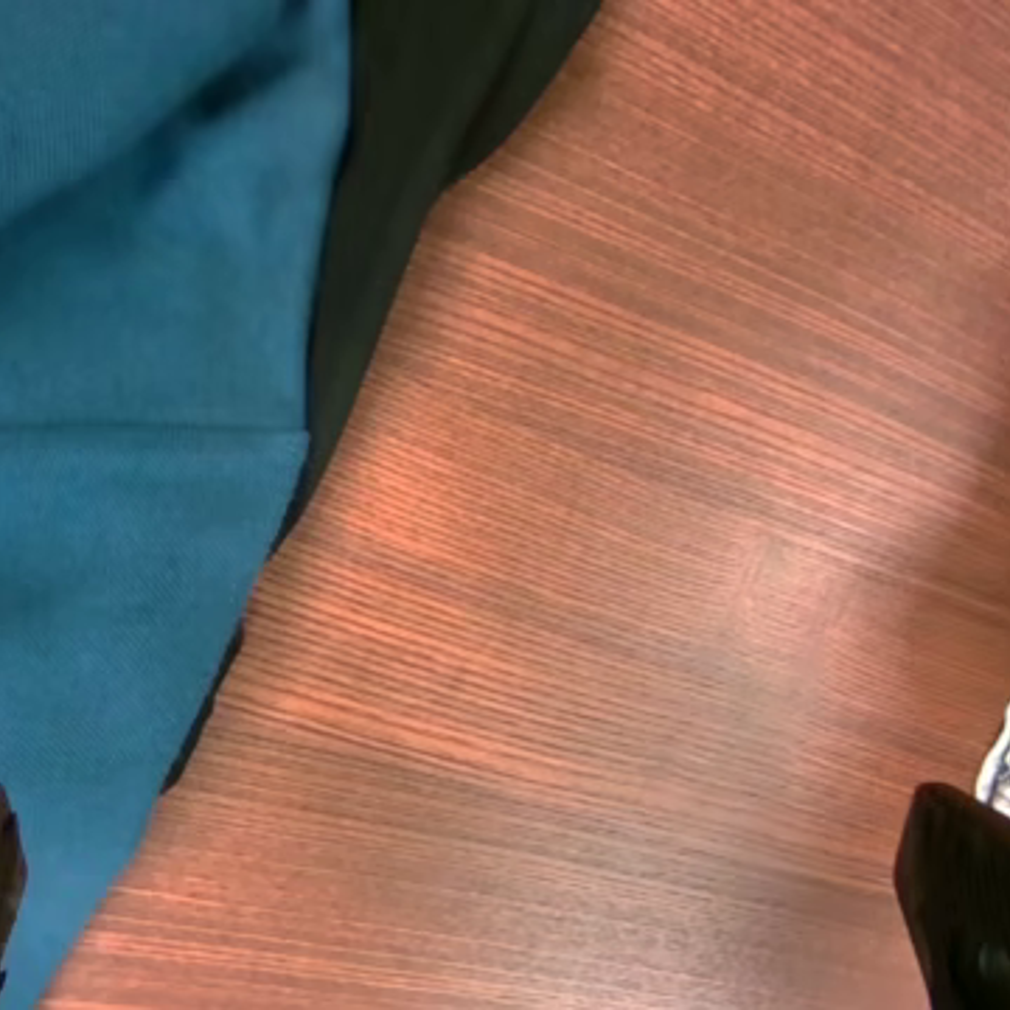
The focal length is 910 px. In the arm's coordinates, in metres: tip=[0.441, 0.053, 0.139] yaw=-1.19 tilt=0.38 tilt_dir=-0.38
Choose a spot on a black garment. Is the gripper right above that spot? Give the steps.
Black garment: pixel (455, 60)
Spot straight below the gripper: (307, 533)
Offset right in the picture ~ 0.031 m
Offset up in the picture ~ 0.110 m
Picture right, in the arm's axes = (cos(yaw), sin(yaw)) = (cos(-1.19), sin(-1.19)) = (0.372, -0.928)
Picture up, in the arm's axes = (-sin(yaw), cos(yaw)) = (0.928, 0.372)
Move = offset right * picture right + offset up * picture up = 0.031 * (0.372, -0.928) + 0.110 * (0.928, 0.372) = (0.114, 0.012) m
Goal = tip + move = (0.441, 0.053) + (0.114, 0.012) = (0.555, 0.065) m
Length of the move = sqrt(0.114**2 + 0.012**2) = 0.115 m
Lined up (within 0.02 m)? 0.115 >= 0.02, so no
